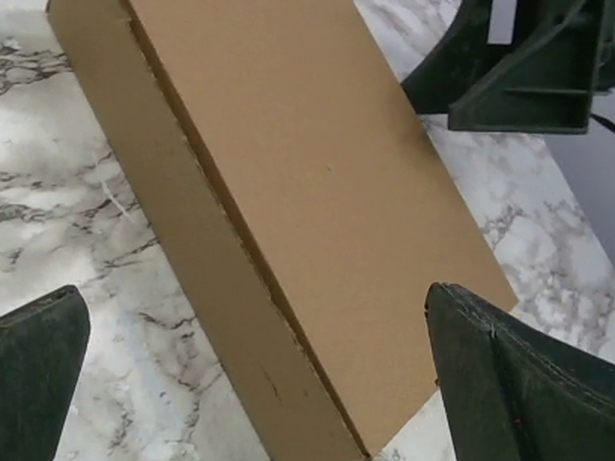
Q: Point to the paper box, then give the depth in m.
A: (280, 143), 0.280 metres
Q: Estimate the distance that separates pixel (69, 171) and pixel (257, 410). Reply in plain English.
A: About 0.142 metres, straight-line.
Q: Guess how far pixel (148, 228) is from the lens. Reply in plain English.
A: Maybe 0.287 metres.
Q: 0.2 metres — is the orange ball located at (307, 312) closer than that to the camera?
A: I can't find the orange ball in this picture.
